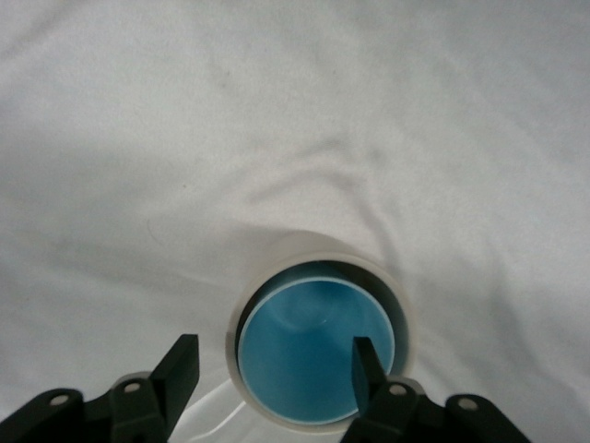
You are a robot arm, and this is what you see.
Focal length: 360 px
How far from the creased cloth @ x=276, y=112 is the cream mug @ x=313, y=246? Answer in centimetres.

9.5 cm.

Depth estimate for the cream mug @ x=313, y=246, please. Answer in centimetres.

25.2 cm.

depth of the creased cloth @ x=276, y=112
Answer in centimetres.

23.7 cm.

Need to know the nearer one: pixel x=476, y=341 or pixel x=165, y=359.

Pixel x=165, y=359.

